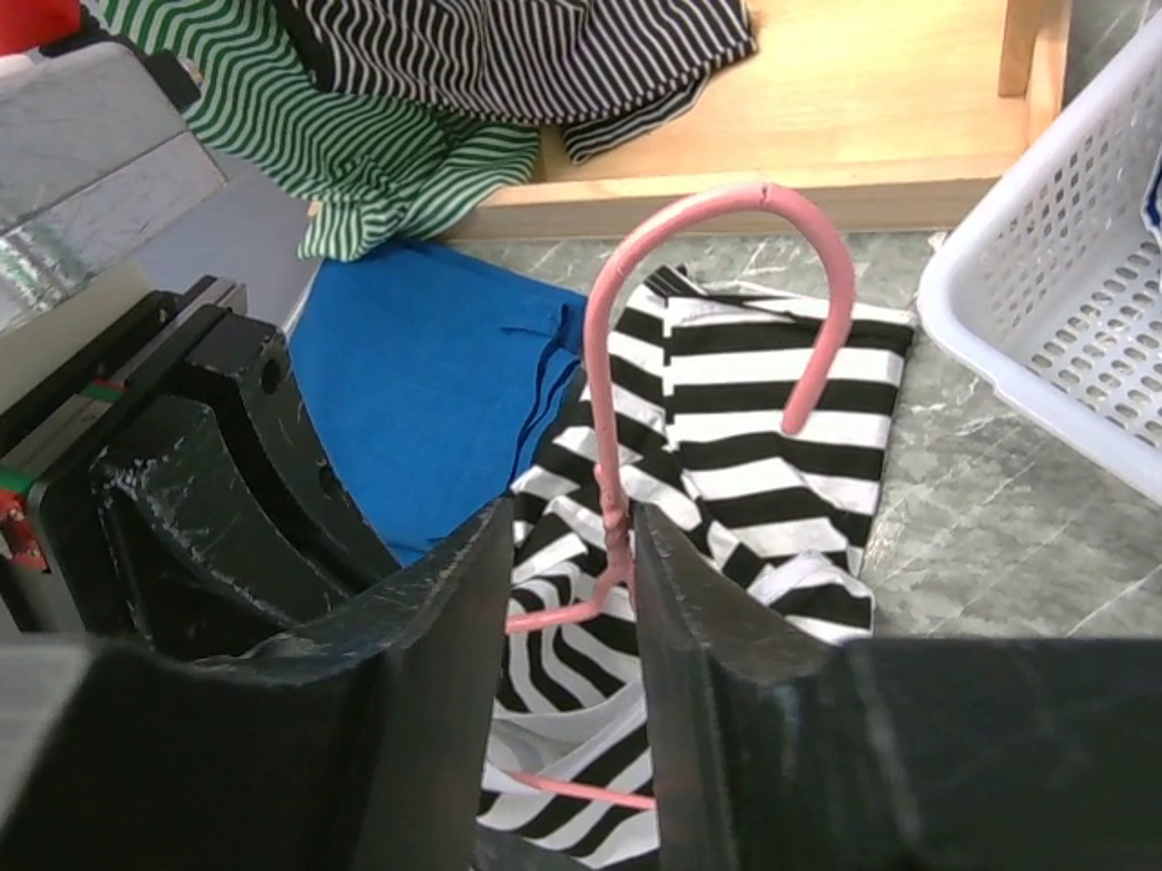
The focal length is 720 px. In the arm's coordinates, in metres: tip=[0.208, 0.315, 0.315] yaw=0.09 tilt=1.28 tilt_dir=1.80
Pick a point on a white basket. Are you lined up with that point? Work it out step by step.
White basket: at (1039, 294)
Going straight down, the gripper lands at: (816, 641)
Error right in the image: about 0.144 m
Error up in the image: about 0.175 m
Image right, in the arm's axes = (cos(yaw), sin(yaw)) = (cos(0.09), sin(0.09)) = (0.996, 0.090)
Image up, in the arm's axes = (-sin(yaw), cos(yaw)) = (-0.090, 0.996)
Move = error right * image right + error up * image up = 0.144 * (0.996, 0.090) + 0.175 * (-0.090, 0.996) = (0.128, 0.187) m
Goal = tip + move = (0.208, 0.315) + (0.128, 0.187) = (0.336, 0.502) m
Distance to move = sqrt(0.128^2 + 0.187^2) = 0.227 m
Lined up (within 0.02 m)? 0.227 >= 0.02, so no
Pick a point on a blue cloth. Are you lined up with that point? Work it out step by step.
Blue cloth: at (433, 354)
Going straight down, the gripper lands at: (816, 641)
Error right in the image: about -0.256 m
Error up in the image: about 0.219 m
Image right, in the arm's axes = (cos(yaw), sin(yaw)) = (cos(0.09), sin(0.09)) = (0.996, 0.090)
Image up, in the arm's axes = (-sin(yaw), cos(yaw)) = (-0.090, 0.996)
Move = error right * image right + error up * image up = -0.256 * (0.996, 0.090) + 0.219 * (-0.090, 0.996) = (-0.275, 0.195) m
Goal = tip + move = (0.208, 0.315) + (-0.275, 0.195) = (-0.067, 0.510) m
Distance to move = sqrt((-0.275)^2 + 0.195^2) = 0.337 m
Lined up (within 0.02 m)? 0.337 >= 0.02, so no
